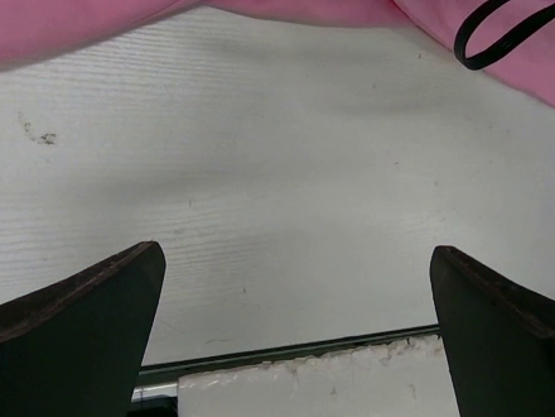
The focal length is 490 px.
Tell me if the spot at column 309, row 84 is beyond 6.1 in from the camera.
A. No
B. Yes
B. Yes

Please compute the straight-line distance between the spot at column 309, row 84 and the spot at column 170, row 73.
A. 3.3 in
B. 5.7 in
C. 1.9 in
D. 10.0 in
A. 3.3 in

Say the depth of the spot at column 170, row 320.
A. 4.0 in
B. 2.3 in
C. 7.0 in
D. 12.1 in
D. 12.1 in

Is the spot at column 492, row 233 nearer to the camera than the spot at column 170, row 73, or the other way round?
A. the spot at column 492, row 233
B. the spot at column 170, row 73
B. the spot at column 170, row 73

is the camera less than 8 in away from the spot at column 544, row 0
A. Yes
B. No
B. No

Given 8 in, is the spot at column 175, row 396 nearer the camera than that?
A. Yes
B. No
B. No

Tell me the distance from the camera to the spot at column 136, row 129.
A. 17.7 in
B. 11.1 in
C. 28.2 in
B. 11.1 in

